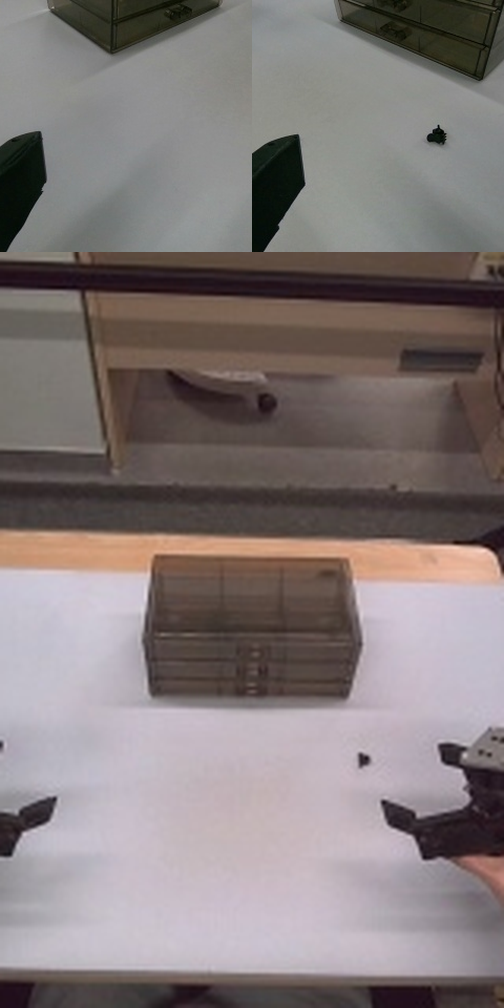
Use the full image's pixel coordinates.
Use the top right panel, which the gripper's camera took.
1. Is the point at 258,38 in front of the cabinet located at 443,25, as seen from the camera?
No
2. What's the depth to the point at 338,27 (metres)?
0.336 m or so.
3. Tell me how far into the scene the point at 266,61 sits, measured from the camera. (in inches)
11.9 in, roughly.
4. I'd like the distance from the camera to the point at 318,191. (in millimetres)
About 173 mm.
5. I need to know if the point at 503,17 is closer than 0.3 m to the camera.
Yes
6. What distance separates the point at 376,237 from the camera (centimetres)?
Estimated at 14.6 cm.
